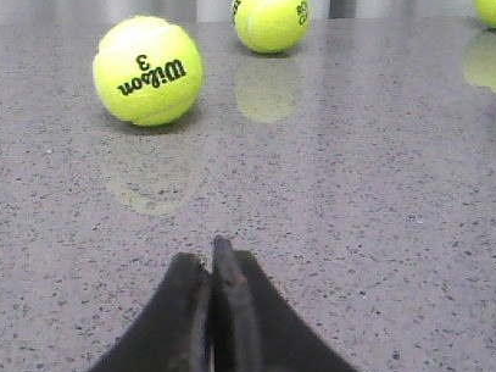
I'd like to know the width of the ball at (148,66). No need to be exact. That'd be about 7 centimeters.
